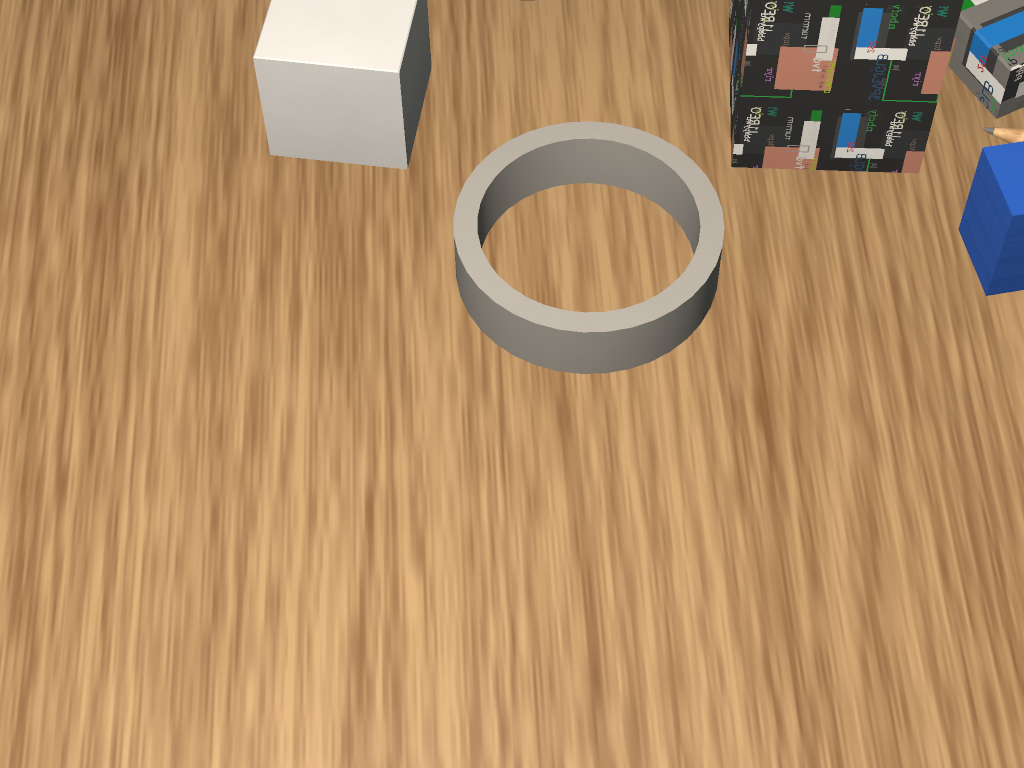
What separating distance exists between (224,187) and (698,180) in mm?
172

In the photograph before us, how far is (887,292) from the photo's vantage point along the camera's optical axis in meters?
0.647

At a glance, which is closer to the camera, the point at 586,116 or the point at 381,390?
the point at 381,390

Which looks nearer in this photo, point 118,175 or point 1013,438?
point 1013,438

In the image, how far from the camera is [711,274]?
624 millimetres

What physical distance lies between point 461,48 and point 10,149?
6.81 inches

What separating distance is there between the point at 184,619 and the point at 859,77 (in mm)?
289

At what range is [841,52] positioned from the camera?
62.8 cm

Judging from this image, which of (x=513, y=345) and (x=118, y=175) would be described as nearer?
(x=513, y=345)

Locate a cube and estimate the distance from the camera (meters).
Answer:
(344,79), 0.646 meters

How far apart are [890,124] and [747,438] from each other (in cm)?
12.9

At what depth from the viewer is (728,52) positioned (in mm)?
712

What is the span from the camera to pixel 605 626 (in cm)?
57.6

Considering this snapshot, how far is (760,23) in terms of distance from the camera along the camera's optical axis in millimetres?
619

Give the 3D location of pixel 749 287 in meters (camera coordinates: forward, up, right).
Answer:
(0.649, 0.034, 0.083)

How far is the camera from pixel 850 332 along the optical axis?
63.8cm

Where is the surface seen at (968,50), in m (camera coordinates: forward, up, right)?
(0.689, 0.123, 0.169)

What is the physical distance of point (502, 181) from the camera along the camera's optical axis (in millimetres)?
654
